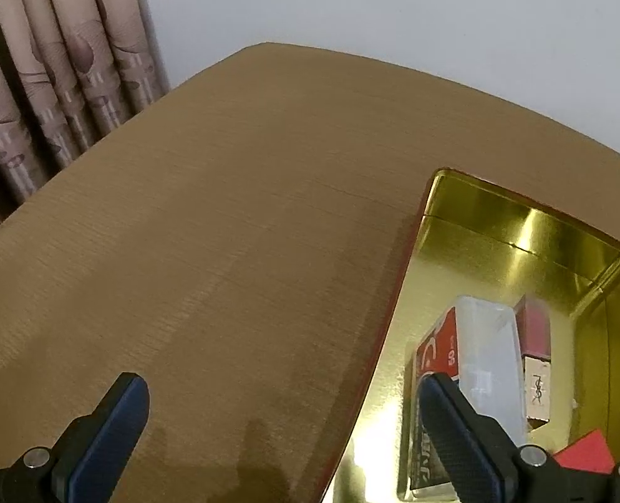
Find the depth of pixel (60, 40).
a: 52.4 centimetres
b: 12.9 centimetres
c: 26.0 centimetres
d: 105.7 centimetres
a: 52.4 centimetres
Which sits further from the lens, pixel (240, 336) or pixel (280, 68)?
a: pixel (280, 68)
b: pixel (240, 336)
a: pixel (280, 68)
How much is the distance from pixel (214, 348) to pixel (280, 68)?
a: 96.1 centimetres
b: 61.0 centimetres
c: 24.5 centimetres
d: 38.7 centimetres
d: 38.7 centimetres
